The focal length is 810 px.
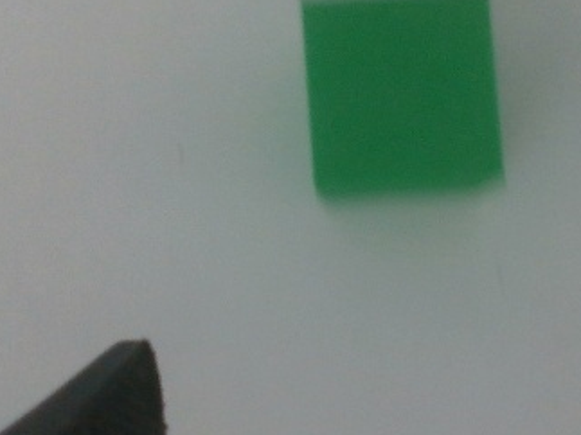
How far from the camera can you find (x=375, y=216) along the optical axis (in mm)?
255

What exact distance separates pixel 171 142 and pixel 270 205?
0.120 ft

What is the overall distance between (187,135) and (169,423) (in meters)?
0.088

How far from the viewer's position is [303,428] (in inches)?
9.91

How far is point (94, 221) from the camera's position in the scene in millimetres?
262

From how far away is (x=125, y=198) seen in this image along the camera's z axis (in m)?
0.261

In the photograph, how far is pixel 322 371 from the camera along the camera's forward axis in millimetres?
253

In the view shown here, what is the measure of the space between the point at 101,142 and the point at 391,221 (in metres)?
0.093

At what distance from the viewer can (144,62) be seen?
10.35 inches

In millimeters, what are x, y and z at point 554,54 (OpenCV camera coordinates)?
(84, -52, 251)

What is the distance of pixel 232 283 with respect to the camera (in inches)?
10.12

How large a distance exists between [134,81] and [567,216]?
0.143 metres

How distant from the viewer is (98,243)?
261 mm

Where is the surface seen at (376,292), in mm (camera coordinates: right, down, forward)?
(27, 23, 253)

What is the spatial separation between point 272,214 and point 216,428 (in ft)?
0.219

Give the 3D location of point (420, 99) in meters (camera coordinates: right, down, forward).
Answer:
(0.032, -0.029, 0.199)

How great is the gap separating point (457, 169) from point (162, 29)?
11.3 centimetres

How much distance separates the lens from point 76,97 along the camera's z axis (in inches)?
10.39
